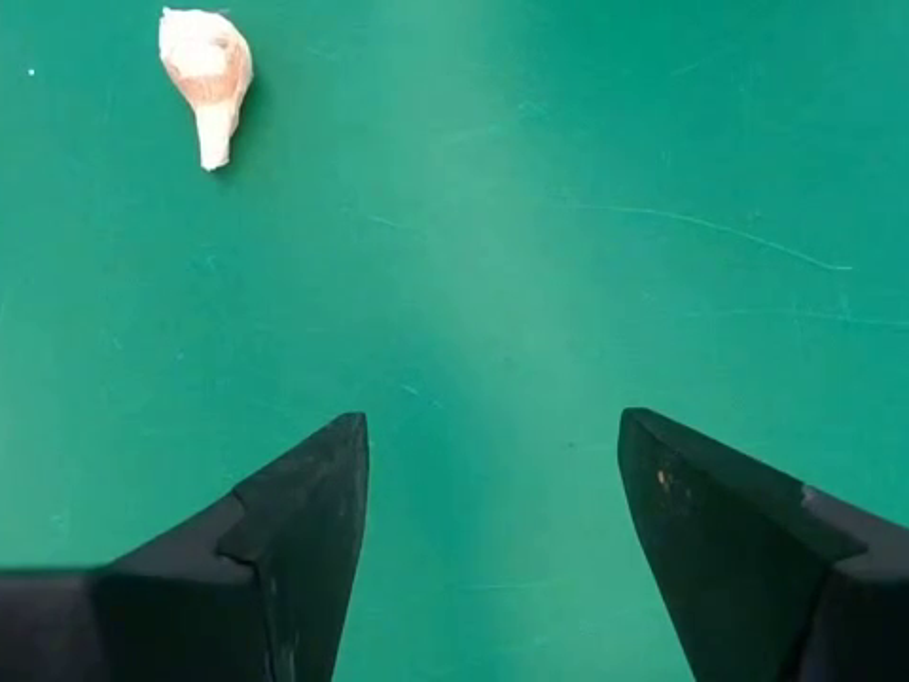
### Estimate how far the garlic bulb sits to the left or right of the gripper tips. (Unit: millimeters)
Left by 108 mm.

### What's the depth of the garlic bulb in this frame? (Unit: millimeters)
268 mm.

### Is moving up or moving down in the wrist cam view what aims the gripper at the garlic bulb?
Up.

